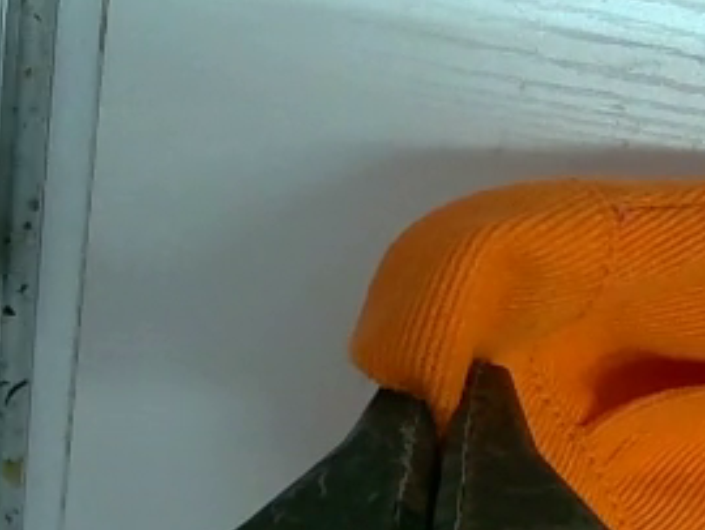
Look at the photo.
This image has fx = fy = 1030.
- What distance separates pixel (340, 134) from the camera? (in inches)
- 7.4 inches
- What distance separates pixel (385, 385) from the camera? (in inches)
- 5.2 inches
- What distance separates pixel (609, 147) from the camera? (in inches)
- 7.4 inches
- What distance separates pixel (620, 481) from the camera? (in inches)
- 6.7 inches
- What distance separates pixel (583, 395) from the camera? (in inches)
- 6.7 inches
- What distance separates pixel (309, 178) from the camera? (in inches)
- 7.4 inches
